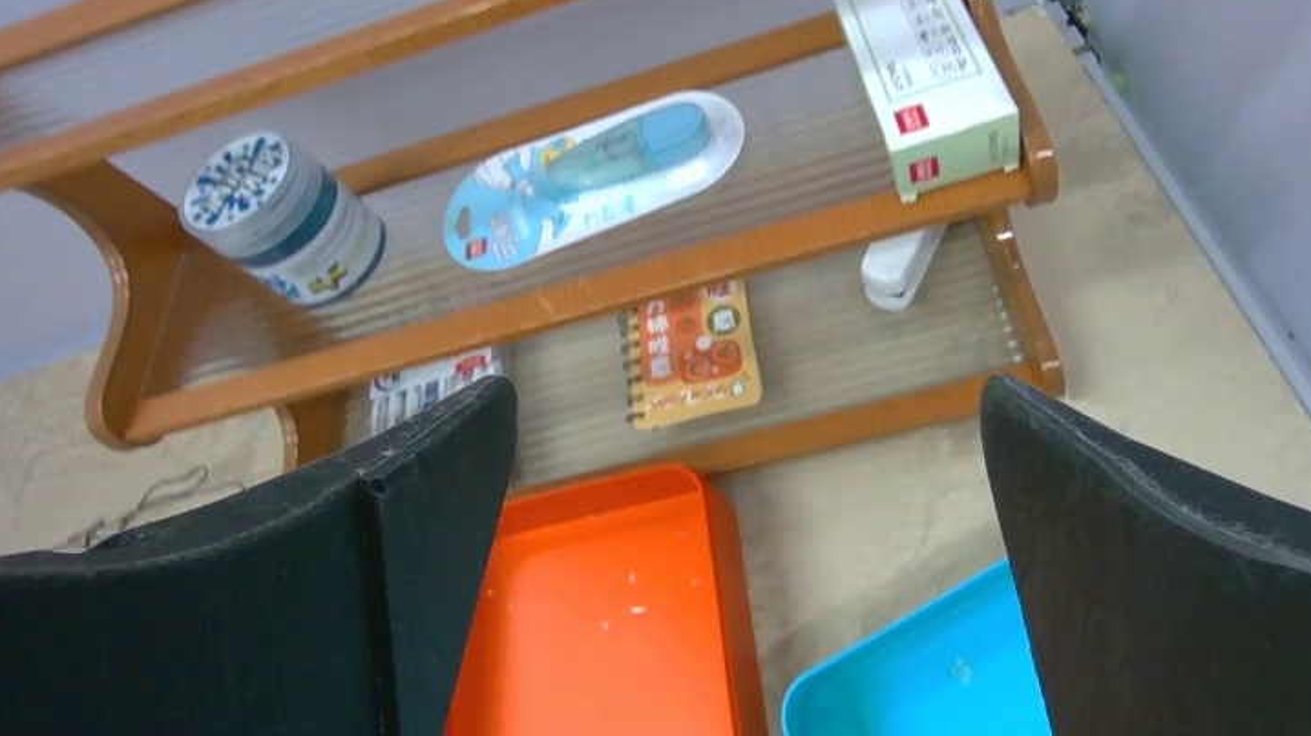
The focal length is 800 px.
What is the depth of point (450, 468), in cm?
11.7
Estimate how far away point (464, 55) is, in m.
0.516
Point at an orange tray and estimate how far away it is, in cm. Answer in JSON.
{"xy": [612, 640], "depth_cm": 45.4}
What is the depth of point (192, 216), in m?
0.375
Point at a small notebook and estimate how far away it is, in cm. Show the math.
Position in the image: (692, 375)
Endpoints: (626, 369), (752, 340)
Size in the image = √((752 − 626)² + (369 − 340)²) = 129 px
Physical size ≈ 8.3 cm
Distance = focal length × physical size / size in the image = 800 × 8.3 / 129 = 51.5 cm
